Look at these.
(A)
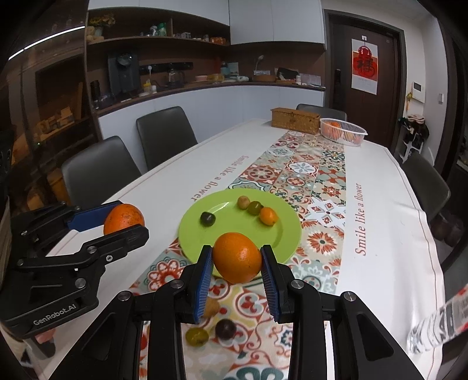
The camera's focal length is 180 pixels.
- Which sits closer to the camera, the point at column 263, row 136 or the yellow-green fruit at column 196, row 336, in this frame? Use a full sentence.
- Of the two, the point at column 263, row 136 and the yellow-green fruit at column 196, row 336, the one nearest the camera is the yellow-green fruit at column 196, row 336.
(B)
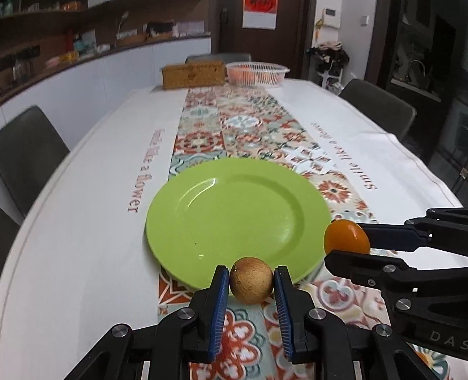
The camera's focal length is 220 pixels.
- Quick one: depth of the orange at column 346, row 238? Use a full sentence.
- The camera is separated from the orange at column 346, row 238 by 5.1 inches.
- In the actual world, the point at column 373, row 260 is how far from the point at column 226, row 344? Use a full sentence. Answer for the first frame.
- The segment joining the point at column 373, row 260 and the point at column 226, row 344 has a length of 11.2 inches.
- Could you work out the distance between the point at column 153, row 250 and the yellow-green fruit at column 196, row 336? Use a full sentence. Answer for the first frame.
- Taking depth into account, the point at column 153, row 250 and the yellow-green fruit at column 196, row 336 are 7.3 inches apart.
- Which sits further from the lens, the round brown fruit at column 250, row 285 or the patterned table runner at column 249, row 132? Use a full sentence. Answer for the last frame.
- As for the patterned table runner at column 249, row 132 and the round brown fruit at column 250, row 285, the farther away is the patterned table runner.
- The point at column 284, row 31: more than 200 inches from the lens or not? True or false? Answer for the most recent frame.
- false
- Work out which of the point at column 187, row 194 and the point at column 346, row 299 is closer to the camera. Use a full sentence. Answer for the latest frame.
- Of the point at column 187, row 194 and the point at column 346, row 299, the lower depth value goes to the point at column 346, row 299.
